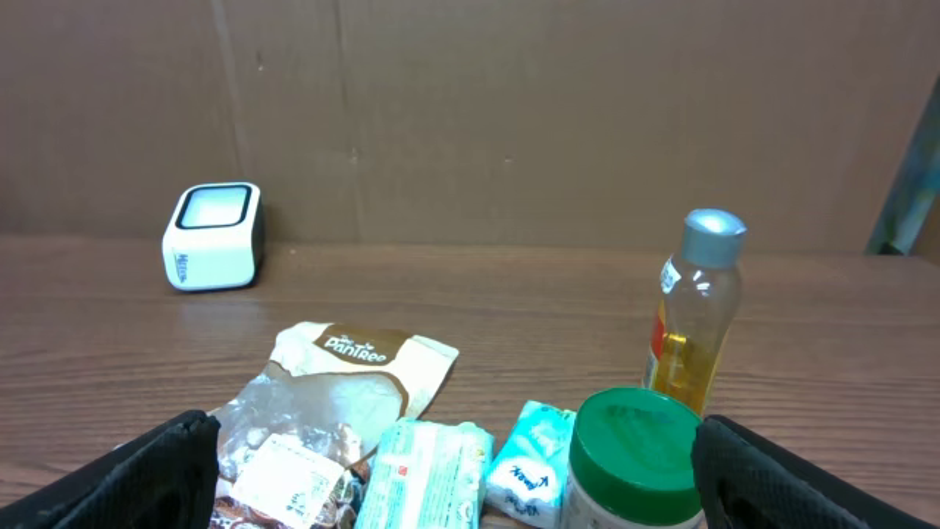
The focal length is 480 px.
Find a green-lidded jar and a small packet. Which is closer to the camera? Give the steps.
Green-lidded jar: pixel (632, 491), depth: about 20.2 cm
Small packet: pixel (432, 460), depth: about 27.8 cm
Comparison: 20.2 < 27.8
Closer to the camera: green-lidded jar
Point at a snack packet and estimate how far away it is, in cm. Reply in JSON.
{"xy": [347, 379], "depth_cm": 35.5}
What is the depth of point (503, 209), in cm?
61.4
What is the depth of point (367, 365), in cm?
37.7
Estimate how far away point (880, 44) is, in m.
0.507
